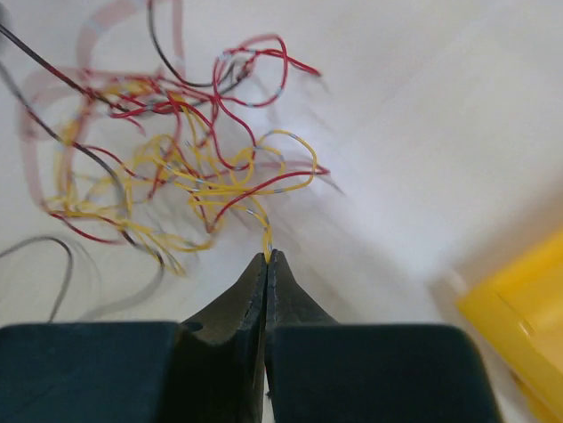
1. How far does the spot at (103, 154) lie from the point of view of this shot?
222 mm
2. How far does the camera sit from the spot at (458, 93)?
175 mm
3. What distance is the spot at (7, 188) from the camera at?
239 mm
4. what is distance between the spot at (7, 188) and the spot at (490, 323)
295 mm
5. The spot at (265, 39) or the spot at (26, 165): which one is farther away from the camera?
The spot at (26, 165)
